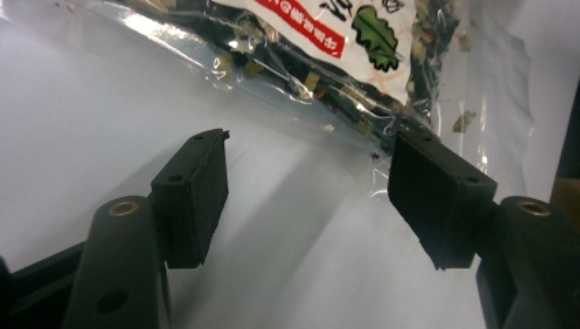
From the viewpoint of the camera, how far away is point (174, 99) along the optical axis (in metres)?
0.103

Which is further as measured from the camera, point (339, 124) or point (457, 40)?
point (457, 40)

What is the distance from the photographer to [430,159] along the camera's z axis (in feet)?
0.223

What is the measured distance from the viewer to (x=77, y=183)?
0.283 ft

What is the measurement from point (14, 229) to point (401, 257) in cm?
13.1

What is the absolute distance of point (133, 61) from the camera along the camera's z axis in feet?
0.333

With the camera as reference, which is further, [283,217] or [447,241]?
[283,217]

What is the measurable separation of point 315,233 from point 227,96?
6.1 centimetres

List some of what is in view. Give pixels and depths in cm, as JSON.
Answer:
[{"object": "packet", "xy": [328, 47], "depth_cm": 12.0}]

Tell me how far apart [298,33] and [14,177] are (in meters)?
0.102

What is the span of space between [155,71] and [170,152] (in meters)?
0.030

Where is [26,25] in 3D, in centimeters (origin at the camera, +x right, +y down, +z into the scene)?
(-8.2, -4.3, 9.2)

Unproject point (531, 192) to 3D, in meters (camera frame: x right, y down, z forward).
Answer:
(0.147, 0.017, 0.179)

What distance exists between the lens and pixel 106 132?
0.093m

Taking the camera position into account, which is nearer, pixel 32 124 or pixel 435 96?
pixel 32 124

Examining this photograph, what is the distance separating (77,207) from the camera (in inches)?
3.32

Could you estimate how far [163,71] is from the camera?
0.105 metres

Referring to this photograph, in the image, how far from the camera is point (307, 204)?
0.114 m
